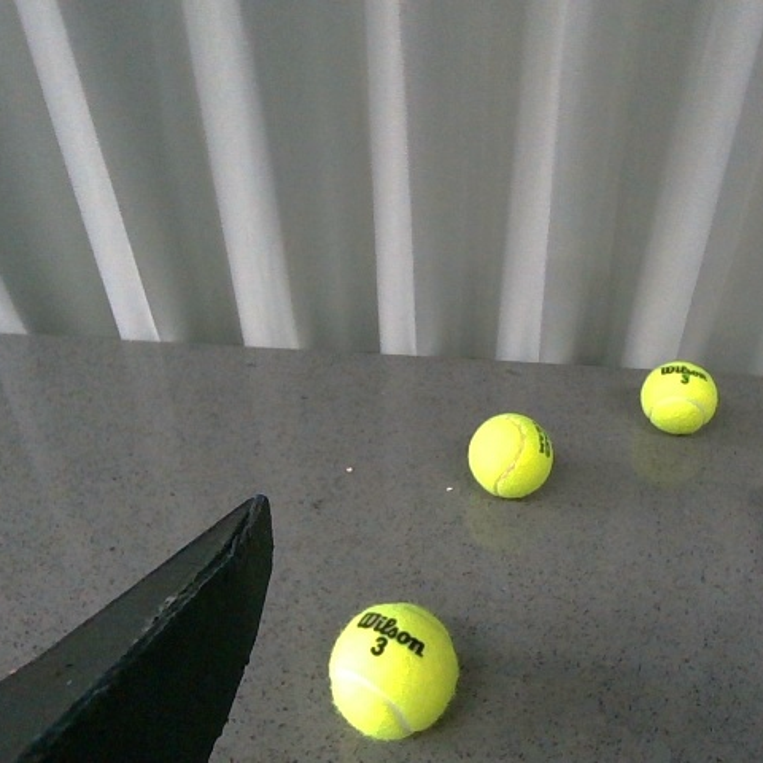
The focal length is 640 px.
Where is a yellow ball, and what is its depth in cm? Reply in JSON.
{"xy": [679, 390], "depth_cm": 57.5}
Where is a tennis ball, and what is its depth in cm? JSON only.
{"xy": [393, 668], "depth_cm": 31.4}
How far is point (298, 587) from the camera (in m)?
0.42
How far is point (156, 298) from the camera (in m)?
0.69
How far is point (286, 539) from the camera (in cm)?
46.1
